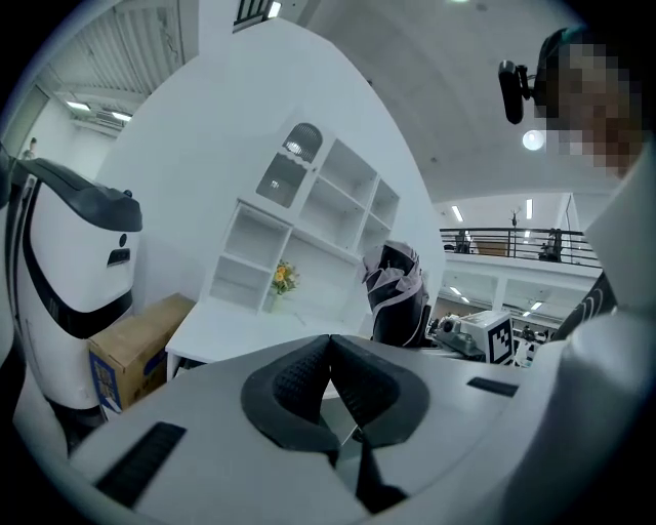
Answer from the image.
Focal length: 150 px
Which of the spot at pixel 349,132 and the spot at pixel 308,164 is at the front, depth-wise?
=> The spot at pixel 308,164.
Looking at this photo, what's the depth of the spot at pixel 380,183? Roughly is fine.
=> 114 cm.
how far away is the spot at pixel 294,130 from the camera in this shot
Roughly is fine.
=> 72 cm.
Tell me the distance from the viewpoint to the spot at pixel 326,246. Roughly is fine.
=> 103 cm.
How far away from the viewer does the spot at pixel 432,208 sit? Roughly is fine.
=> 203 cm.
